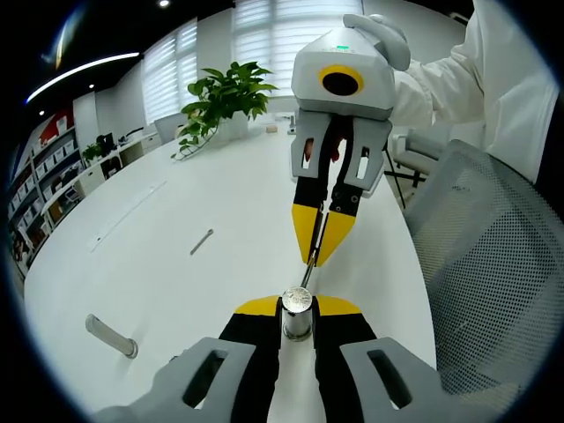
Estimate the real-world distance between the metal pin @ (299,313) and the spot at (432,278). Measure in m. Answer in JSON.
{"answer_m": 0.208}
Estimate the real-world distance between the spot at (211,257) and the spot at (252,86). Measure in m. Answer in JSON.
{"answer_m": 0.665}
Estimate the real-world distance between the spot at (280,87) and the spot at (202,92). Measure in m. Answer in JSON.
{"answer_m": 1.687}
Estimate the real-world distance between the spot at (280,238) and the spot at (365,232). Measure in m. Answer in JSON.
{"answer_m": 0.120}
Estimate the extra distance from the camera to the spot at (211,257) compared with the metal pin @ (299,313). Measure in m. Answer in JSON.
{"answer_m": 0.114}
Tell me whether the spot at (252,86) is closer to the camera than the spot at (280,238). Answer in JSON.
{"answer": false}
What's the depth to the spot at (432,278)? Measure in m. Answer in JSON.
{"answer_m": 0.195}
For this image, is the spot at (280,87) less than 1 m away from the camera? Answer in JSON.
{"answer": false}
